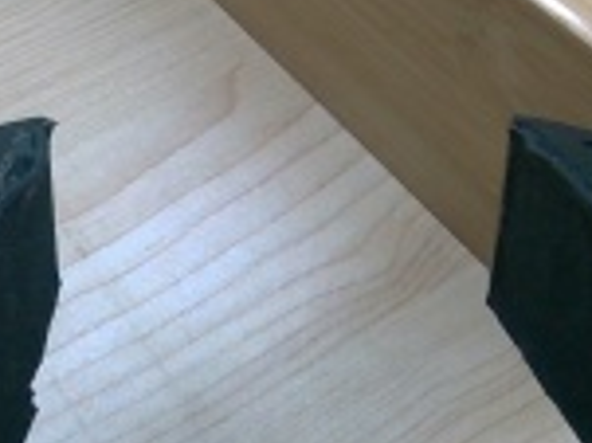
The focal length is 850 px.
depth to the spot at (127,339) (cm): 19.2
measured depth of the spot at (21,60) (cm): 23.7
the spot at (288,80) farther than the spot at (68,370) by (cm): 5.1
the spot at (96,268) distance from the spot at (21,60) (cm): 7.4
